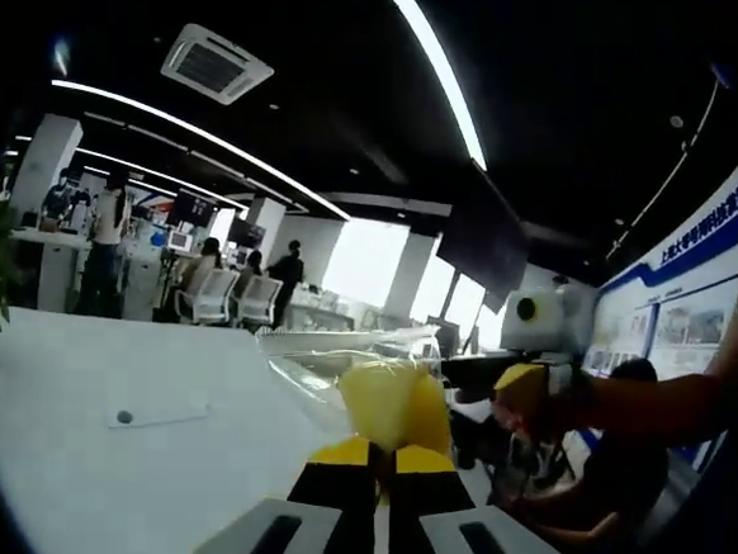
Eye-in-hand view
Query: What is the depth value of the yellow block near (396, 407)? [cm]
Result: 10.1 centimetres
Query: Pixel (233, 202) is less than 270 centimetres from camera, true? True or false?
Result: False
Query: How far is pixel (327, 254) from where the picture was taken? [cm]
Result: 462.3 centimetres
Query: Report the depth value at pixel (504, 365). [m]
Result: 0.235 metres
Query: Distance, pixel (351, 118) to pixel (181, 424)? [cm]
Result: 272.1 centimetres
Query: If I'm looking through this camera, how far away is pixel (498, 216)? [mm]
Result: 831 millimetres
